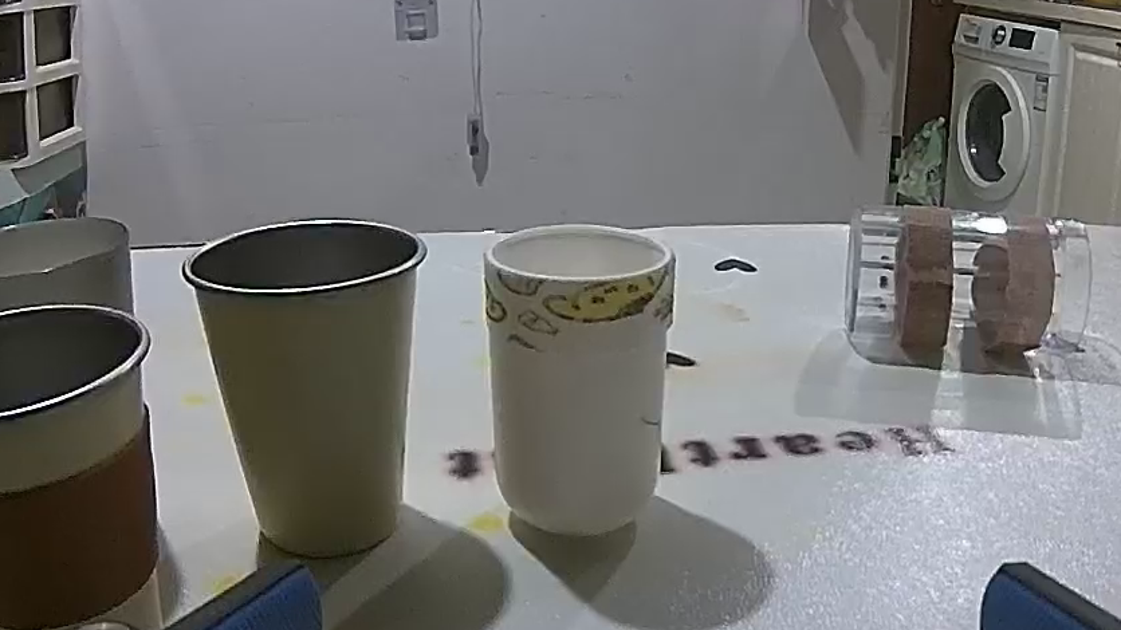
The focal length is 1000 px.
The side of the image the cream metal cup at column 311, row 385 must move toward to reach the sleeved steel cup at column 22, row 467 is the left.
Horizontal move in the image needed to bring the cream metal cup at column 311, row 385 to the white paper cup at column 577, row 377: right.
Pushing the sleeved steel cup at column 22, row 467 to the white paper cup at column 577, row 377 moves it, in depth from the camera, farther
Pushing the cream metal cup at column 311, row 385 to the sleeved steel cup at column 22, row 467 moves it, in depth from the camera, closer
